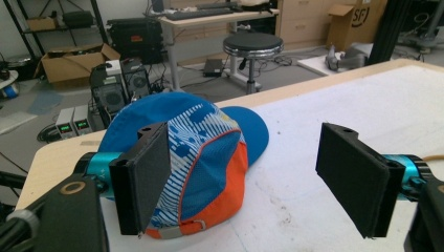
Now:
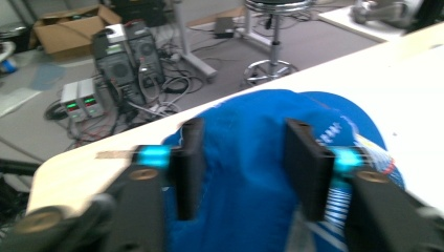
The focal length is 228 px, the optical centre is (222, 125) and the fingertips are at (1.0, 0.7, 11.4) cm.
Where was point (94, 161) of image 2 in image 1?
[79, 146]
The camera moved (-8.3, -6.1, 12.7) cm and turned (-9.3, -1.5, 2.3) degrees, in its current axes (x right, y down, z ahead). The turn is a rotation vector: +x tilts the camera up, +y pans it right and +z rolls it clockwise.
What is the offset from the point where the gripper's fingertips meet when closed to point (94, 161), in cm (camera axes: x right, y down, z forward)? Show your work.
In image 1: (79, 146)
Lens distortion: small
Corrected for the turn = (79, 146) rotated by (9.3, 1.5, -2.3) degrees = (88, 114)
Shift in y = 114 - 161 = -47 px
Pixels from centre = 114 - 125 = -11 px
Depth = (focal length * move down - pixels from centre * move ahead) / shift = (228 * (-6.1) - (-11) * 12.7) / (-47) = (-1390.8 - (-139.7)) / (-47) = -1251.1 / (-47) = 26.6 cm
Right of the camera = (x - centre x) * depth / focal length = (94 - 222) * 26.6 / 228 = -14.9 cm
Down from the camera = (y - centre y) * depth / focal length = (161 - 125) * 26.6 / 228 = 4.2 cm
Offset = (right, down, depth) - fingertips = (-14.9, 4.2, 26.6) - (1.0, 0.7, 11.4) = (-15.9, 3.5, 15.2) cm
Would closing now pinch that exact spot? no
